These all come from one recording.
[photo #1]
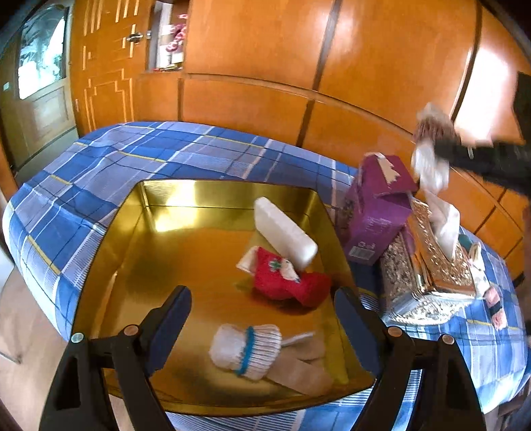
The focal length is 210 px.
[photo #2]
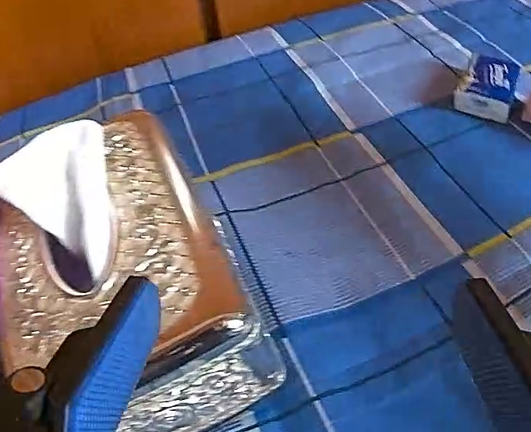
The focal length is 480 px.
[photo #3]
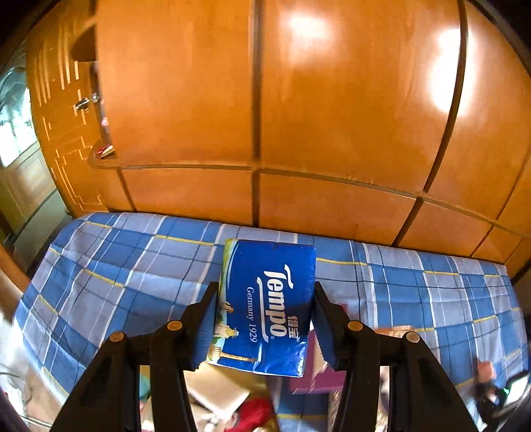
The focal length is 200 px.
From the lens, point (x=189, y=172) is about 418 mm away.
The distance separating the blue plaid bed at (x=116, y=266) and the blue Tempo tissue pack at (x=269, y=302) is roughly 466 mm.
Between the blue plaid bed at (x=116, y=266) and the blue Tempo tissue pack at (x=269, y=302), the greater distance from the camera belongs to the blue plaid bed.
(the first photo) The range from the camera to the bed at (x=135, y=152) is 417 mm.
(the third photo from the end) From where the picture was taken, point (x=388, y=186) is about 204 mm away.
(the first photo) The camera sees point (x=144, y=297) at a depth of 197 mm.
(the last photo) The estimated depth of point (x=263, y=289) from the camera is 102 mm.
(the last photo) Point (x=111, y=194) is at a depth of 508 mm.
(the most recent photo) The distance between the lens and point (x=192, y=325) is 73 mm.
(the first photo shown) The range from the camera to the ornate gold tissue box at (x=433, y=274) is 161 mm.
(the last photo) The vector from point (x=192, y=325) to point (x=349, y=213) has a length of 420 mm.
